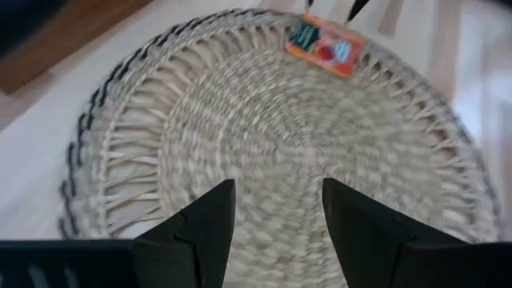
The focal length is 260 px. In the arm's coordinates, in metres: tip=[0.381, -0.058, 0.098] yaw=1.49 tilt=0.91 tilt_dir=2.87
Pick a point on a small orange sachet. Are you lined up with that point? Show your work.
Small orange sachet: at (322, 43)
Going straight down, the gripper lands at: (241, 236)
Offset right in the picture ~ 0.078 m
Offset up in the picture ~ 0.201 m
Picture right, in the arm's axes = (cos(yaw), sin(yaw)) = (cos(1.49), sin(1.49)) = (0.081, 0.997)
Picture up, in the arm's axes = (-sin(yaw), cos(yaw)) = (-0.997, 0.081)
Move = offset right * picture right + offset up * picture up = 0.078 * (0.081, 0.997) + 0.201 * (-0.997, 0.081) = (-0.194, 0.094) m
New position = tip + move = (0.381, -0.058) + (-0.194, 0.094) = (0.187, 0.036) m
Distance to move = sqrt((-0.194)**2 + 0.094**2) = 0.216 m
Lined up (within 0.02 m)? 0.216 >= 0.02, so no
